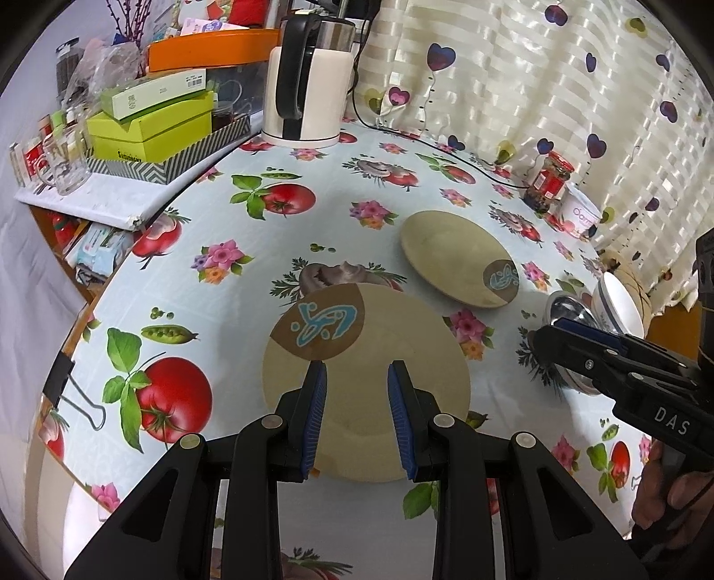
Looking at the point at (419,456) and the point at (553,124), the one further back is the point at (553,124).
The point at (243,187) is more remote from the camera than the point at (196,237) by 6 centimeters.
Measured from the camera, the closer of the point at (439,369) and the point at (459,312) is the point at (439,369).
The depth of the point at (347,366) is 20 centimeters.
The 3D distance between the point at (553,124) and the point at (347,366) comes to 66 centimeters.
